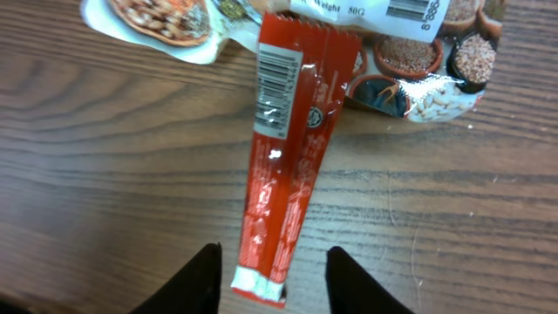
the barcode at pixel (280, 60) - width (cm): 1.4
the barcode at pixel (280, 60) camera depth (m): 0.099
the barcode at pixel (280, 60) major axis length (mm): 33
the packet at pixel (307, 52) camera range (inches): 3.8
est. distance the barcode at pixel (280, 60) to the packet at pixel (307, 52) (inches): 0.4
